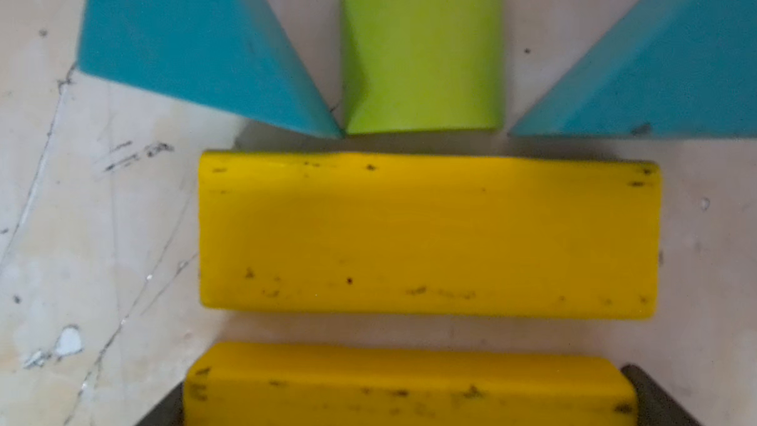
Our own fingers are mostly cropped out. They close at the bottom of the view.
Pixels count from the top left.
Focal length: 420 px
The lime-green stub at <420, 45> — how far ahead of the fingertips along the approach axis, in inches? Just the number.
0.8
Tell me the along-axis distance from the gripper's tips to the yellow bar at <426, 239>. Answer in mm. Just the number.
6
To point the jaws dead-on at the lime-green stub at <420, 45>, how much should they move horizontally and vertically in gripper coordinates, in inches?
0.2 to the right and 2.8 up
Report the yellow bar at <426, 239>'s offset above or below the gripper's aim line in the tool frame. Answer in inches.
1.5 up
